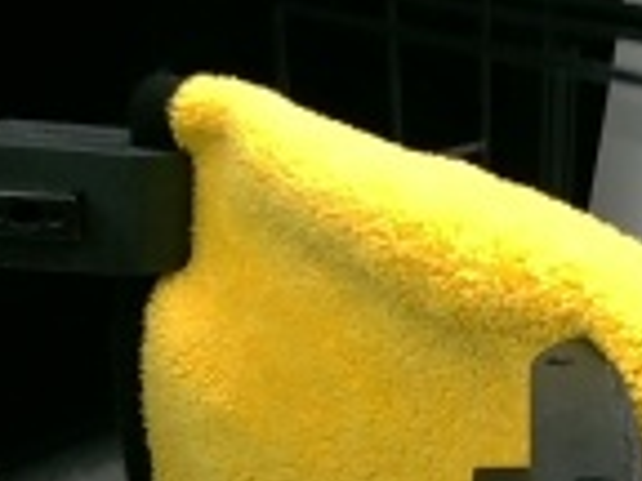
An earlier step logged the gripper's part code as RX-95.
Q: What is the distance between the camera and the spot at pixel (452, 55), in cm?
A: 162cm, roughly.
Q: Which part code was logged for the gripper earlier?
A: The gripper's logged part code was RX-95.
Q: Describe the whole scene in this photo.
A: A fluffy yellow cloth is draped or held up in the middle of the view, next to a dark grey or black piece at the left. Behind it, the background is mostly black with faint grid-like lines, and a pale grey area shows at the right edge. A grey rounded shape also appears near the lower right corner.
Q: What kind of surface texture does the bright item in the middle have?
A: Fluffy, with a soft pile
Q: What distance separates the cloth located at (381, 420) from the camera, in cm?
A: 16cm, roughly.
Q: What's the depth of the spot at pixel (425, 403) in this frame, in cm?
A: Around 15cm.
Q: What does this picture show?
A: It shows a close-up of a fuzzy yellow cloth beside a dark piece of equipment, against a very dark background.
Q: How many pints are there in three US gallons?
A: There are 24 US pints in three US gallons.
